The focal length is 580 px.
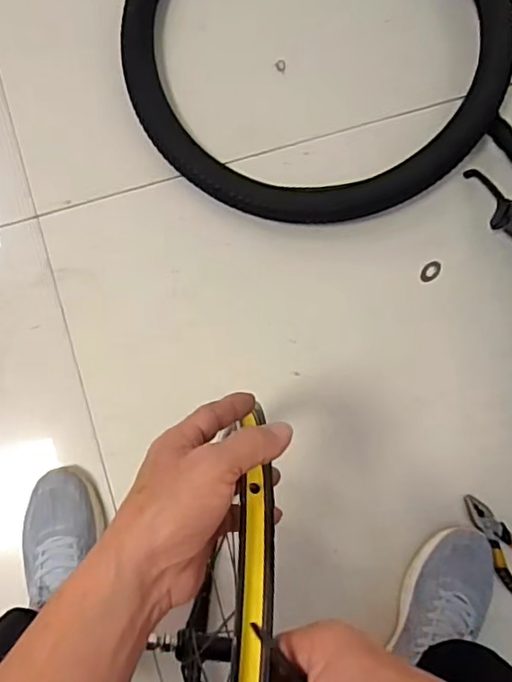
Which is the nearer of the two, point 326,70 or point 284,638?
point 284,638

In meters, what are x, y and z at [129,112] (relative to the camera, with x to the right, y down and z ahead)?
(-0.181, -0.322, 0.839)

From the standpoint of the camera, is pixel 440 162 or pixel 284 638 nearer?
pixel 284 638

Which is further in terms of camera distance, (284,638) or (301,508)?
(301,508)

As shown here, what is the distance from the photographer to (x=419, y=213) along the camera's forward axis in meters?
0.830

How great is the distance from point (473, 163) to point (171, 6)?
0.477m

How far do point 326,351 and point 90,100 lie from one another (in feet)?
1.628

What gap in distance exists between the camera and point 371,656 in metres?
0.295

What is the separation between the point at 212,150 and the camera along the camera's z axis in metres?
0.823

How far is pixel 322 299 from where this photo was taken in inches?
32.62

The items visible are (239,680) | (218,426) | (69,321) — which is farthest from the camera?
(69,321)

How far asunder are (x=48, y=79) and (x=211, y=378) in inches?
19.49

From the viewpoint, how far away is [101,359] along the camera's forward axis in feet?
2.608

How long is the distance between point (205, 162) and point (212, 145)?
0.040m

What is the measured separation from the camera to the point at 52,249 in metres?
0.806

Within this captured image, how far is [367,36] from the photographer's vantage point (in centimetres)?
88.4

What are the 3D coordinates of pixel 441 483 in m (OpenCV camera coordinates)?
(0.255, 0.200, 0.816)

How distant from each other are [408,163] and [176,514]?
0.654 meters

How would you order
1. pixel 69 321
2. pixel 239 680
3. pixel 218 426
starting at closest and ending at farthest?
pixel 239 680
pixel 218 426
pixel 69 321

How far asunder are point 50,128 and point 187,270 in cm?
28.6

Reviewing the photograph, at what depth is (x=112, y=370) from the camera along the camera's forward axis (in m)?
0.797

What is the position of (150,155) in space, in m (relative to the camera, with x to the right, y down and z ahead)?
(-0.150, -0.258, 0.828)

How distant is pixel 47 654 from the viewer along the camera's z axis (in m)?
0.261
